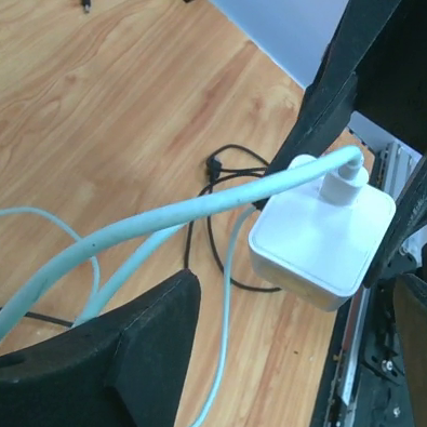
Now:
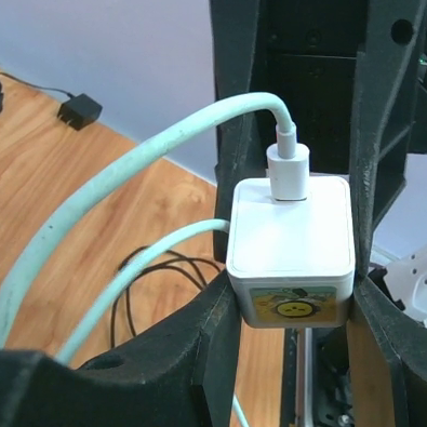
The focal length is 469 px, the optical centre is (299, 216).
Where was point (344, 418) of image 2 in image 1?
[388, 364]
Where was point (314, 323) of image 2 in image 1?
moved
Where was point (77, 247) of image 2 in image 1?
[169, 129]
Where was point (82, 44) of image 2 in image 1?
out of view
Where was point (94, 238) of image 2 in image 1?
[186, 124]
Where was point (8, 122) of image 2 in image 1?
out of view
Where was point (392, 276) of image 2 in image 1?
out of view
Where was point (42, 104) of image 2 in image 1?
out of view
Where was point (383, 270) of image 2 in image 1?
out of view
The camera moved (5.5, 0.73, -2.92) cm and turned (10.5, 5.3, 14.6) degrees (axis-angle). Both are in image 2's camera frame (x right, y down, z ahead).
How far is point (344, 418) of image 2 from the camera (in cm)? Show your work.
Match in image 1: (388, 364)
Lens distortion: small
With the camera's turn undone = (388, 364) rotated by (-10.5, -5.3, -14.6) degrees = (396, 437)
Parallax in x = 396 − 344 = 52 px
Pixels from centre = 396 − 299 = 97 px
Depth = (focal length × move right − pixels from centre × move ahead) / parallax = (469 × 5.5 − 97 × (-2.92)) / 52 = (2579.5 − (-283.24)) / 52 = 2862.74 / 52 = 55.1 cm
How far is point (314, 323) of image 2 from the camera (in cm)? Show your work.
Match in image 1: it moved, so can't triangulate
Estimated depth ≈ 13.3 cm
